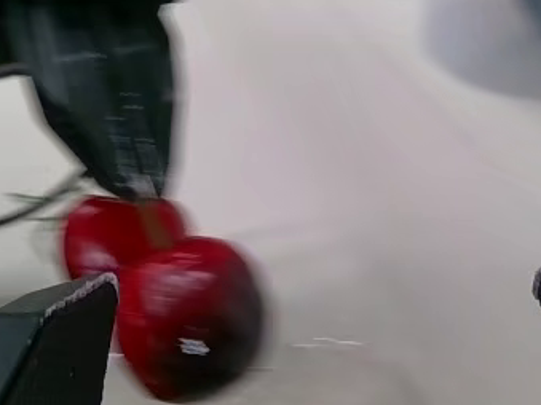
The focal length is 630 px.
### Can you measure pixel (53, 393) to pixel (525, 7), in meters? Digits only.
0.455

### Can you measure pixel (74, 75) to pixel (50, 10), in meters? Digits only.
0.024

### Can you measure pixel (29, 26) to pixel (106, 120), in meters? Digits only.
0.040

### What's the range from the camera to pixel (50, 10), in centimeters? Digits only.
14.2

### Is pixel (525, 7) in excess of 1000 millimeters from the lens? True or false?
false

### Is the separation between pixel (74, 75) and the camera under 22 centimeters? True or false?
true

